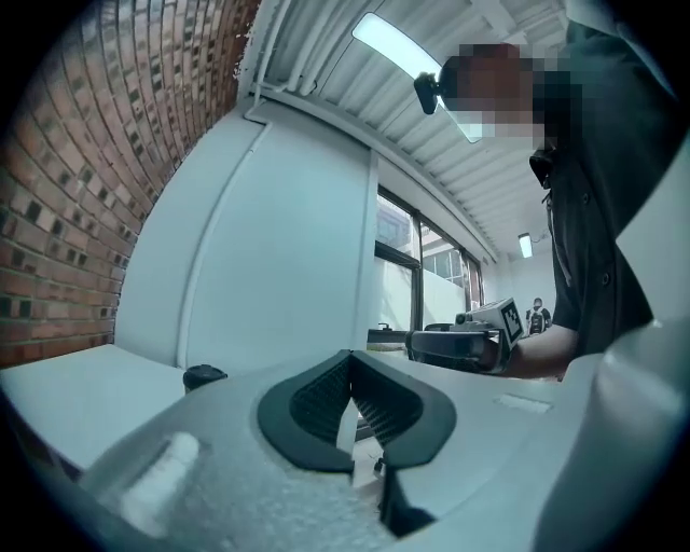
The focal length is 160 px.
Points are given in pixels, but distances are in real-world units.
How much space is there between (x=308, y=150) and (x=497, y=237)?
3744mm

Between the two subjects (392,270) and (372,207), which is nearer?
(372,207)

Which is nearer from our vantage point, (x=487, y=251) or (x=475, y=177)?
(x=475, y=177)

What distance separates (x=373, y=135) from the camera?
4.416 ft

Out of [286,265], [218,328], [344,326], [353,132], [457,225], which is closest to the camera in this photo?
[218,328]

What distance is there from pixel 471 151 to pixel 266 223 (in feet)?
7.33

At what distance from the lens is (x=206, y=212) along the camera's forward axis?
2.134 feet

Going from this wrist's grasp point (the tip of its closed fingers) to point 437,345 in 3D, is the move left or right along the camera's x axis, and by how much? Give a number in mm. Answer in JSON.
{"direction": "right", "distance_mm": 99}

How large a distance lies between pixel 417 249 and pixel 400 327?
0.97 m

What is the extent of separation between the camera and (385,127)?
1.34 m

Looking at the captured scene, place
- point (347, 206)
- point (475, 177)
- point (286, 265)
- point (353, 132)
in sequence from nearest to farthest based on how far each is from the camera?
point (286, 265) < point (347, 206) < point (353, 132) < point (475, 177)

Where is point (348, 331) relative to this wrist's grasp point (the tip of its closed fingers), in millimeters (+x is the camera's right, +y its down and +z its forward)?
(-5, 308, 819)

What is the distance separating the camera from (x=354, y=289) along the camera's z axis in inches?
39.66

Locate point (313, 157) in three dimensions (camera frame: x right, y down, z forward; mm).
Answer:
(-262, -842, 1056)

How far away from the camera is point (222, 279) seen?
0.65 meters

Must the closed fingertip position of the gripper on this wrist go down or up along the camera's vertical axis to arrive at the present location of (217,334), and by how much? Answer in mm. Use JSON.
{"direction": "down", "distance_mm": 238}

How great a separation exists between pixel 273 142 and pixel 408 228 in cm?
175.8

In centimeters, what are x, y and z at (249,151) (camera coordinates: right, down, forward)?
(-62.3, -75.5, 79.6)

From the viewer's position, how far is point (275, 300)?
76.4 centimetres

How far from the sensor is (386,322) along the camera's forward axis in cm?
155.5

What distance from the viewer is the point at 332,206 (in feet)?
3.46

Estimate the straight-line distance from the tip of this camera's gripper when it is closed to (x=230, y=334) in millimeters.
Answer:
791

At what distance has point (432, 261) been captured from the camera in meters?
2.19

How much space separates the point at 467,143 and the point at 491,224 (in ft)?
5.85

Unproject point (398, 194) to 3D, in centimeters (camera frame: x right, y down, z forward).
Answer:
(64.5, -98.4, 193.5)

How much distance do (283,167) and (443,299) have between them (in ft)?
8.16
